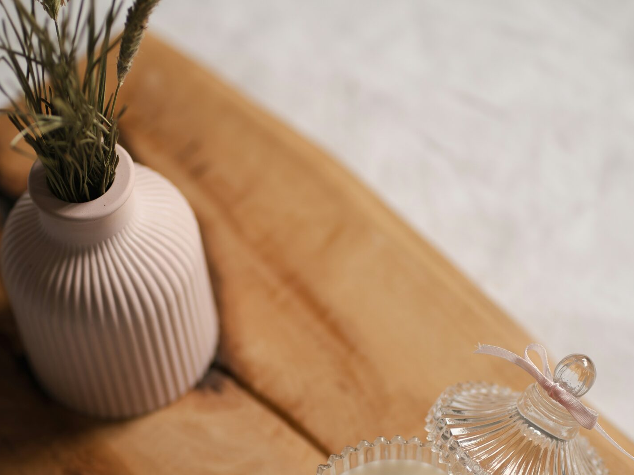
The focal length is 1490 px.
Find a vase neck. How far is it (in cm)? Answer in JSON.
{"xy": [86, 212], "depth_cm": 57.4}
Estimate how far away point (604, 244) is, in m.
0.76
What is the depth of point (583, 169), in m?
0.79
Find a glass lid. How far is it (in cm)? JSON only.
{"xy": [529, 443], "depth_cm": 58.3}
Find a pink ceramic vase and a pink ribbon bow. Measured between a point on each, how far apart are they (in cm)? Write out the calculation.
Pink ceramic vase: at (110, 292), depth ≈ 59.5 cm
Pink ribbon bow: at (554, 390), depth ≈ 56.2 cm
Difference in the image plane ≈ 17.6 cm
Depth difference = 59.5 − 56.2 = 3.3 cm
Straight-line distance = √(difference in the image plane² + depth difference²) = √(17.6² + 3.3²) = 17.9 cm
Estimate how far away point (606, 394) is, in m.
0.71
